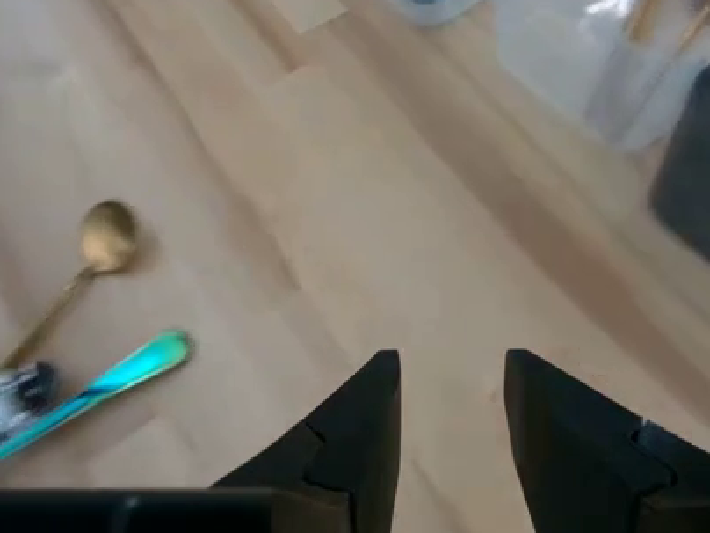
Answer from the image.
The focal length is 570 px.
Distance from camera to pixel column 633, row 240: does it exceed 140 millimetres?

yes

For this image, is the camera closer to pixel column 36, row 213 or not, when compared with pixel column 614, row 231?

no

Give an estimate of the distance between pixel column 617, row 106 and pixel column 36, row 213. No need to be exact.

356 millimetres

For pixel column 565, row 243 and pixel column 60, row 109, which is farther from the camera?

pixel column 60, row 109

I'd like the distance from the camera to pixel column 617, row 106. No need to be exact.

339 millimetres

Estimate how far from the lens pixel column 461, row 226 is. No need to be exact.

317 millimetres

